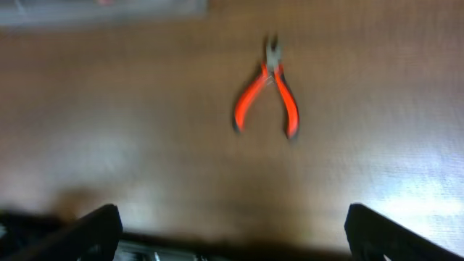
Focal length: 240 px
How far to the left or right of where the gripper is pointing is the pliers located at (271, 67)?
right 44 millimetres
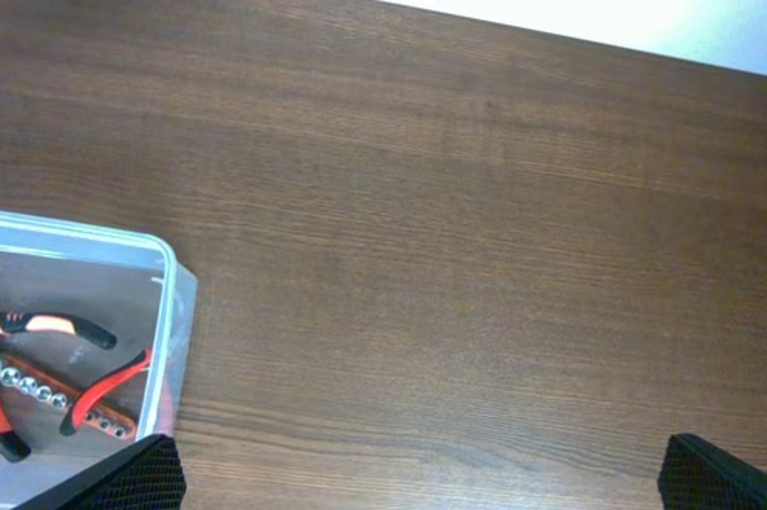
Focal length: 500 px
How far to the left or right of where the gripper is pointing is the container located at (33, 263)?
left 315 millimetres
